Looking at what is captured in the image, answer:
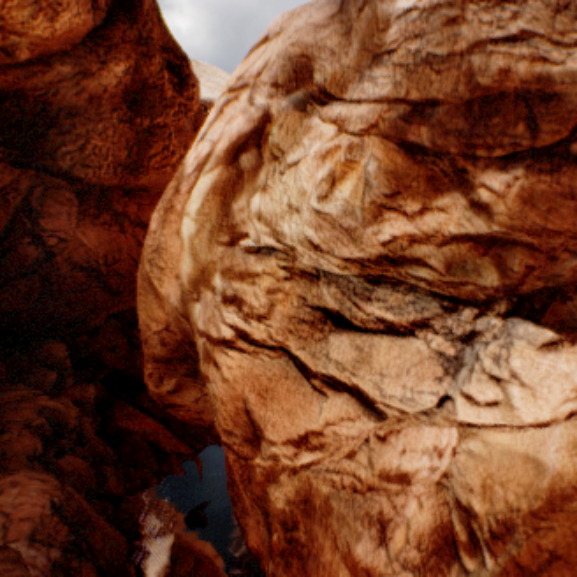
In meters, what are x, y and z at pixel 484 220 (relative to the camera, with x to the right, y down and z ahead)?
(4.02, -1.29, 11.49)

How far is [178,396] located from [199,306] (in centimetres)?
465

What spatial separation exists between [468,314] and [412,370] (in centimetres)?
165

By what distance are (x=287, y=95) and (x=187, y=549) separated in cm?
2718

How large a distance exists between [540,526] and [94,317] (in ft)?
111

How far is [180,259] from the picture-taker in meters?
16.6

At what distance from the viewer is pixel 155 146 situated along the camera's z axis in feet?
102

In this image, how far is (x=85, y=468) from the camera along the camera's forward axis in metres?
31.5

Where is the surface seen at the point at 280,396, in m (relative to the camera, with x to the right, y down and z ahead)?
(-0.14, 2.48, 12.38)

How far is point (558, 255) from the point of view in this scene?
10.6m

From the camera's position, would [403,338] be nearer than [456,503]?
No

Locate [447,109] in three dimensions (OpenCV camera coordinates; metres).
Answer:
(3.48, -3.72, 12.61)

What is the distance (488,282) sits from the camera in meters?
11.2

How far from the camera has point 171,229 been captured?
17.2 meters

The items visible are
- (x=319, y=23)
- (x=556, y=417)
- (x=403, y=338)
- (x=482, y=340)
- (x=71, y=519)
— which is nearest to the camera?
(x=556, y=417)

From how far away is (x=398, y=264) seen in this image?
1221cm

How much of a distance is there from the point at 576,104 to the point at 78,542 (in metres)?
23.9

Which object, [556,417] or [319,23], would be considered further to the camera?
[319,23]

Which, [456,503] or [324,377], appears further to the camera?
[324,377]

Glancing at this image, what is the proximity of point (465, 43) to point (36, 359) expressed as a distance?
34193mm

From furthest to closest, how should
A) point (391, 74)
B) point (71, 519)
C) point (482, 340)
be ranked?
point (71, 519) → point (391, 74) → point (482, 340)

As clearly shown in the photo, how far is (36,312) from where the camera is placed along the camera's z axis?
3531cm

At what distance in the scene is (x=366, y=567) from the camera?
9.63 meters
